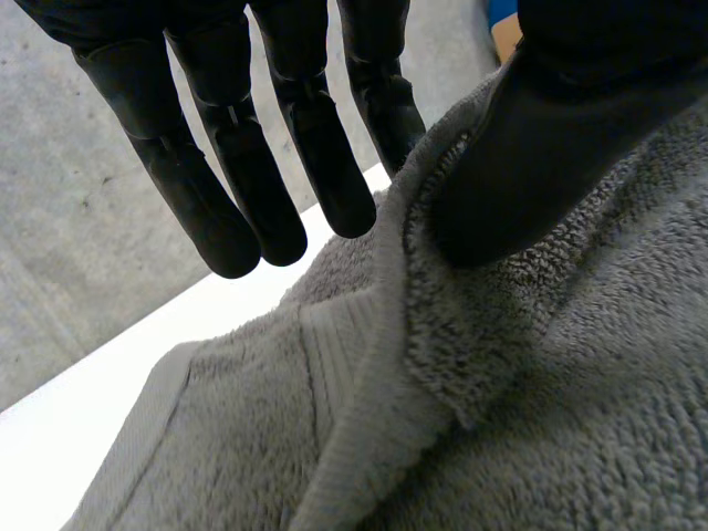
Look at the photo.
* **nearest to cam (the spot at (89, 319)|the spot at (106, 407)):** the spot at (106, 407)
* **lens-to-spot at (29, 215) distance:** 476 mm
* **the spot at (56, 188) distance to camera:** 496 mm
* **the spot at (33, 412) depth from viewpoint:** 400 mm
